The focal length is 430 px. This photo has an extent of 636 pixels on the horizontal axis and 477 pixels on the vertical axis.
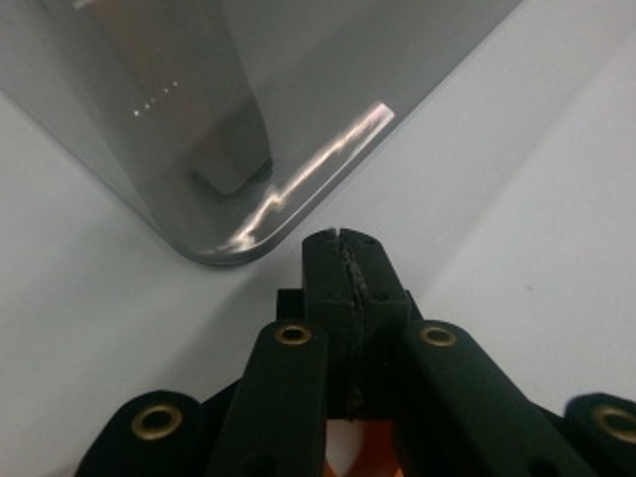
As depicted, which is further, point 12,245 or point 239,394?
point 12,245

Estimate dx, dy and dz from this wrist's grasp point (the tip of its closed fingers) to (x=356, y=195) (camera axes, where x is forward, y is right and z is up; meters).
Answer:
(0.019, 0.007, 0.021)

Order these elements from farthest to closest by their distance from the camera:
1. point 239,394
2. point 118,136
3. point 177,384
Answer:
point 118,136 > point 177,384 > point 239,394

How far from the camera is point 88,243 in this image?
12.1 cm

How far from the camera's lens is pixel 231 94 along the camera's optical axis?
144 millimetres

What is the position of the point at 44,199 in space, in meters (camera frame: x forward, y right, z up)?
(0.125, -0.082, 0.012)

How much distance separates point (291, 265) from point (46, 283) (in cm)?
6.8

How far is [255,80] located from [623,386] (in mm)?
141

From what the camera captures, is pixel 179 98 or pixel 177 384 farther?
pixel 179 98

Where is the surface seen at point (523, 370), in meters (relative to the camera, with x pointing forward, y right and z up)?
(0.116, 0.054, -0.035)

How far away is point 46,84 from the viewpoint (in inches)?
5.56

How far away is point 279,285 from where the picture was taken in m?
0.120

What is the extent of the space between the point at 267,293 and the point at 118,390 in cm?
4.5

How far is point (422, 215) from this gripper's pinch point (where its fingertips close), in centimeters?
3.5

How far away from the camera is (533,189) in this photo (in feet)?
0.452

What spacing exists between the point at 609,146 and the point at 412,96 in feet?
0.220

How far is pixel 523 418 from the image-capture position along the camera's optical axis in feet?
0.181

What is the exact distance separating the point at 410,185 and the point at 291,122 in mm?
44

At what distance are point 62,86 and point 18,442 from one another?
110 mm

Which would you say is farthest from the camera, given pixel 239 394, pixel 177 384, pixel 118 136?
pixel 118 136

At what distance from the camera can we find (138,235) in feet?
0.404

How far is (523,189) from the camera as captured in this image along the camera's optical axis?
0.138 metres

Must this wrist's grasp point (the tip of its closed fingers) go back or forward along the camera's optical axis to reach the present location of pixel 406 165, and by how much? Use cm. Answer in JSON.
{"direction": "forward", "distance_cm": 2.4}

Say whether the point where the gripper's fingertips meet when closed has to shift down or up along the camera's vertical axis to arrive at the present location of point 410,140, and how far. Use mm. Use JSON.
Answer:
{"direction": "up", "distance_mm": 40}

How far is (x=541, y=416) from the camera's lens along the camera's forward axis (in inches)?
2.18

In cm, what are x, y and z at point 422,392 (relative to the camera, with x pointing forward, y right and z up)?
(6.5, 1.5, -2.3)

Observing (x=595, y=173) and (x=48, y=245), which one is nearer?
(x=48, y=245)
